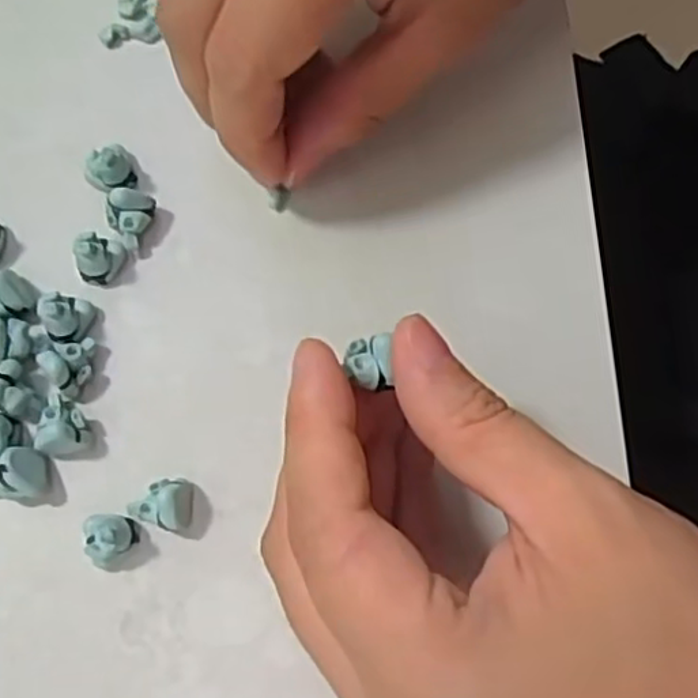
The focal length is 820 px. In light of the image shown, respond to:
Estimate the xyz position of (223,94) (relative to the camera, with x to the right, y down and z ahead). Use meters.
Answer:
(-0.026, -0.053, 0.175)

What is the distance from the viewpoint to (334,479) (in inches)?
5.50

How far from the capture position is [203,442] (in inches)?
7.75

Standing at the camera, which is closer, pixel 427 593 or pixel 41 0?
pixel 427 593

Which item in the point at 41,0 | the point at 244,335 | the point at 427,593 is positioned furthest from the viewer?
the point at 41,0

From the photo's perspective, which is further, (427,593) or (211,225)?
(211,225)

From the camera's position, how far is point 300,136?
19.8cm

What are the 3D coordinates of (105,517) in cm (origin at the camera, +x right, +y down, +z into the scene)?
(-5.7, 3.9, 18.6)

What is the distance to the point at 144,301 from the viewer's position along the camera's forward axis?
206 mm

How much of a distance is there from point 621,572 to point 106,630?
11.5 centimetres

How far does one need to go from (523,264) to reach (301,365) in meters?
0.08

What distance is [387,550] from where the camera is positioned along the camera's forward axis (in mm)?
134

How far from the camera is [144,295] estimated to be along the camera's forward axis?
0.21 meters

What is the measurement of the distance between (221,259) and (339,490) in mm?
91

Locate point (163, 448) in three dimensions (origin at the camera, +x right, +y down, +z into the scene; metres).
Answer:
(-0.045, 0.024, 0.196)

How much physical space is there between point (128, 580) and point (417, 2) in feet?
0.48

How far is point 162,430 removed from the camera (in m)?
0.20

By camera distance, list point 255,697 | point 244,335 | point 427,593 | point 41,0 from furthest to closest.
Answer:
point 41,0 > point 244,335 > point 255,697 > point 427,593

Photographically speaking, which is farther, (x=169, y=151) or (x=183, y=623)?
(x=169, y=151)

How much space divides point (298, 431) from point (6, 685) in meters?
0.10

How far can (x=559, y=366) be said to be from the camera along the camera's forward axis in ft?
0.67

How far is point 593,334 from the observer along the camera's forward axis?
20.5cm

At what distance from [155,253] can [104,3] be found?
0.249ft
